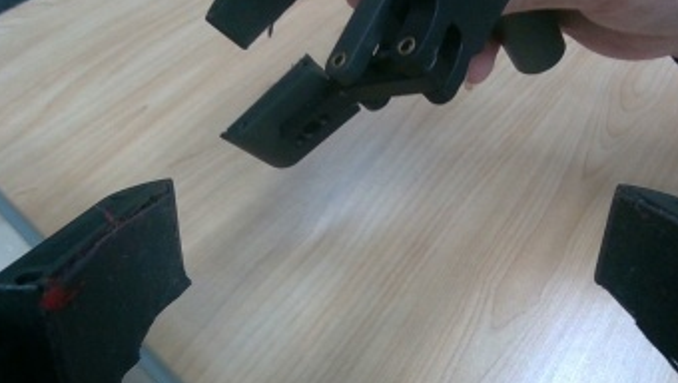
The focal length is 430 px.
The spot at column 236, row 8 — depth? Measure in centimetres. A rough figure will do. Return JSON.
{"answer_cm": 19}
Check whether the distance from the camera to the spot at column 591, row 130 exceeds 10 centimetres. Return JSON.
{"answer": true}
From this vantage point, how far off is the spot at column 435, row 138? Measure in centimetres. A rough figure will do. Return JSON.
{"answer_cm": 31}
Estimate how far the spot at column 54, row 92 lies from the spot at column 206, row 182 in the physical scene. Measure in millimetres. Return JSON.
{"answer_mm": 155}
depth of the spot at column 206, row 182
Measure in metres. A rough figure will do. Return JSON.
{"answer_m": 0.29}
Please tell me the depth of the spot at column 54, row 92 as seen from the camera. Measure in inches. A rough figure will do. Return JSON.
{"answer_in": 13}
